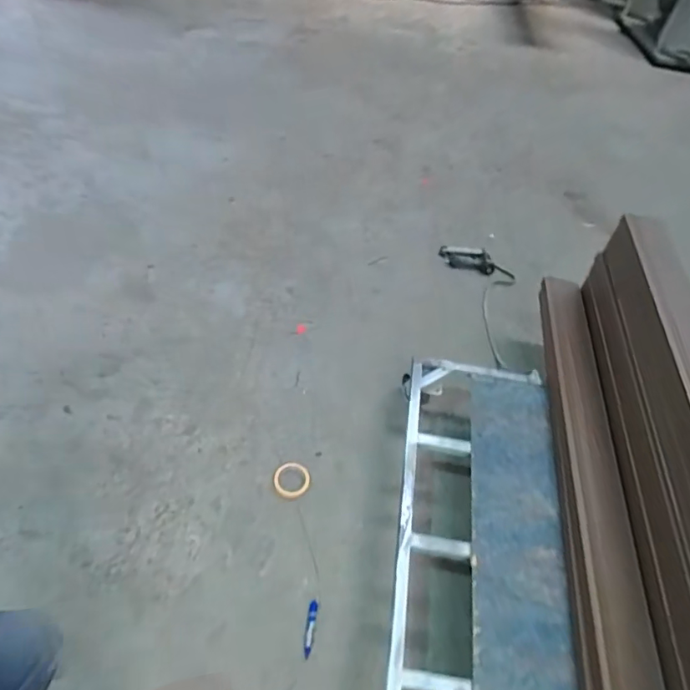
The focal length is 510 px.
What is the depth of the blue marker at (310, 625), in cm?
125.5
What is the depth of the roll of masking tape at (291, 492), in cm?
151.7
